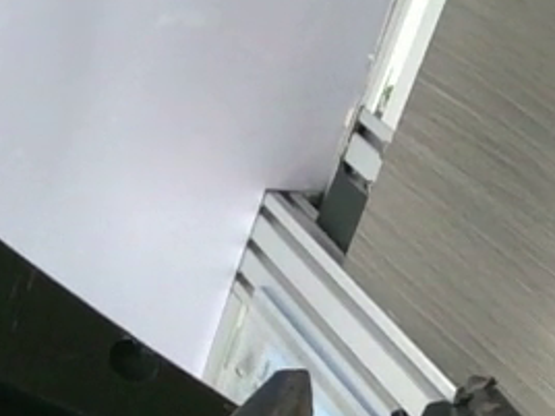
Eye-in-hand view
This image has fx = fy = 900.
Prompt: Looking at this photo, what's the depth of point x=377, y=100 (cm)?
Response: 59.5 cm

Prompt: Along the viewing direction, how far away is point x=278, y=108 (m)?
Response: 0.619 m

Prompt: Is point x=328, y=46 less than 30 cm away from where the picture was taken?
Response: no

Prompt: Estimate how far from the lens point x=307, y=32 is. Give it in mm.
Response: 594 mm

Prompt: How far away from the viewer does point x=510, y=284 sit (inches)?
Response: 18.6 in

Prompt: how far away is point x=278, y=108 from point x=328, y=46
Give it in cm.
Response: 5.3 cm

